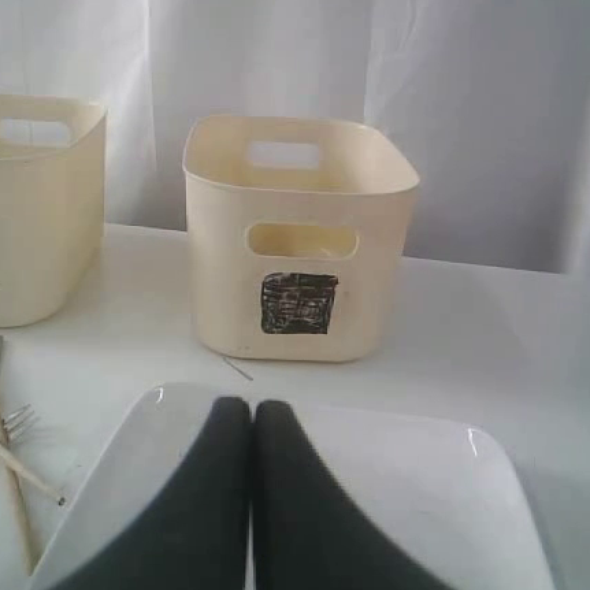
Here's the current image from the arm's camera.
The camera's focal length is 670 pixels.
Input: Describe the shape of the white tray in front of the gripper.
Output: The white tray is roughly rectangular with rounded corners.
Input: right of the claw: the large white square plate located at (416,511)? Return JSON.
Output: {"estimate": true}
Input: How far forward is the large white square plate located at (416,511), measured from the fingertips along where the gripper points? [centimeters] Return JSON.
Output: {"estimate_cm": 21.9}
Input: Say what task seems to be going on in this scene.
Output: It looks like a tabletop sorting or pick-and-place task, though nothing is being held so the exact goal isn't clear.
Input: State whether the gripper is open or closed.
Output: The gripper looks closed or nearly closed, with its two dark fingers side by side.
